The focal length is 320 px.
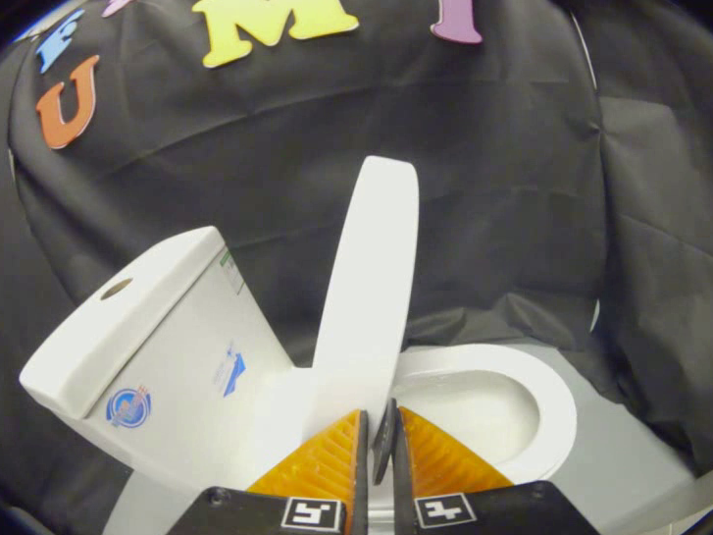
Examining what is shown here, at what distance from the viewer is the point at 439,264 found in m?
1.028

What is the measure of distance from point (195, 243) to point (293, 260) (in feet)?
2.038

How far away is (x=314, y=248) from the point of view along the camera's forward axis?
0.989 m

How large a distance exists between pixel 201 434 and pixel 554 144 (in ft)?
3.502

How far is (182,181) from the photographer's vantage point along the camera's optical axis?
798mm

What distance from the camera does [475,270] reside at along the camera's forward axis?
1021 millimetres

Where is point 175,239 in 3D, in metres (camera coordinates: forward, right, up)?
(0.447, -0.293, 0.057)

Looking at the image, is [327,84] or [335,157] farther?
[335,157]

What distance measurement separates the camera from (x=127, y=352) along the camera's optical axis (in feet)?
0.733

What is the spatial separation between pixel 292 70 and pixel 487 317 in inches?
44.66

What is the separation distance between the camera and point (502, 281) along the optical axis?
101.9cm

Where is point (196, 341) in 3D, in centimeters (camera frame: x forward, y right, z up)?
(33.5, -19.4, -9.7)

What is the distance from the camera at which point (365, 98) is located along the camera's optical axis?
2.318 ft

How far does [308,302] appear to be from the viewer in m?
1.111

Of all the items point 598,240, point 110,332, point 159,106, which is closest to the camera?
point 110,332

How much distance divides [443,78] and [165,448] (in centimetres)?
99.5

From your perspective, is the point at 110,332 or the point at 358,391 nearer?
the point at 358,391

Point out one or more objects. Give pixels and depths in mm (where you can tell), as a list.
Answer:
- toilet lid (370, 283)
- tank (149, 342): 258 mm
- open bowl (492, 405)
